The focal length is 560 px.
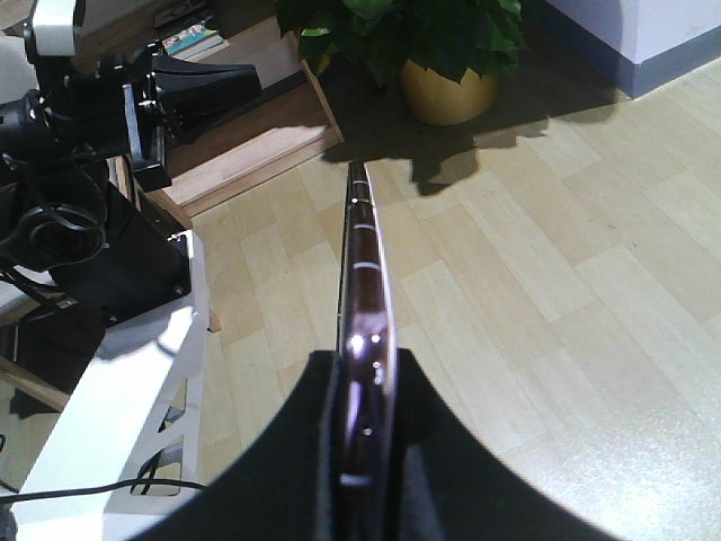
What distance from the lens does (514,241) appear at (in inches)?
56.02

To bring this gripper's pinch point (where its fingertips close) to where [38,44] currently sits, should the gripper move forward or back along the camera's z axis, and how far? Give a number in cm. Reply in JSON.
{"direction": "forward", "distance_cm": 23.1}

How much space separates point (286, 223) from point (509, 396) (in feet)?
2.821

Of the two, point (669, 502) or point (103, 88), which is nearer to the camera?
point (103, 88)

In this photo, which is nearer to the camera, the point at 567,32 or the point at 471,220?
the point at 471,220

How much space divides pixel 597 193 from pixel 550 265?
24.7 cm

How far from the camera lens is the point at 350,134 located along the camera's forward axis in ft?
6.168

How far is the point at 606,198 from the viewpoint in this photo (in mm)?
1415

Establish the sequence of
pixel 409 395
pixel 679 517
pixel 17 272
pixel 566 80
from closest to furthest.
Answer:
1. pixel 409 395
2. pixel 17 272
3. pixel 679 517
4. pixel 566 80

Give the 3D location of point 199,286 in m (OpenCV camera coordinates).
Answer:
(-0.168, 0.034, 0.569)

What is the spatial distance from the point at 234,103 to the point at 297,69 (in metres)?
1.636

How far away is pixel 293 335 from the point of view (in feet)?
4.808

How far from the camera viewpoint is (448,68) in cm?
137.8

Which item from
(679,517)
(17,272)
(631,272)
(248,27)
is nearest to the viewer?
(17,272)

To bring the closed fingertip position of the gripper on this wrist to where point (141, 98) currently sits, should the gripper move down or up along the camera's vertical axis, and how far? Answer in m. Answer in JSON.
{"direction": "up", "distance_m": 0.138}

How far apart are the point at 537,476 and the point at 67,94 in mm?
1033

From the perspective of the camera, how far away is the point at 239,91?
16.46 inches

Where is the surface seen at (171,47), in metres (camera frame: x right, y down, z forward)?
(-0.516, -0.550, 1.500)

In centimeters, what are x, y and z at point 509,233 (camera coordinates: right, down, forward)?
(37.4, -5.0, 144.3)

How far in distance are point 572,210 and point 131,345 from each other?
1.183 m

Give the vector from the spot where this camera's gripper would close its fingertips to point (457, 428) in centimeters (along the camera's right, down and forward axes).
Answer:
(1.4, -0.3, -3.4)

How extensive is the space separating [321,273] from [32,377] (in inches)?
31.87

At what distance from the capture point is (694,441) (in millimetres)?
1039

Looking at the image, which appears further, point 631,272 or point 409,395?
point 631,272

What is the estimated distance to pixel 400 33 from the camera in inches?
54.00

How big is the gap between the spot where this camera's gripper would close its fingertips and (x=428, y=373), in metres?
1.171

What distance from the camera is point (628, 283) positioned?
4.143 ft
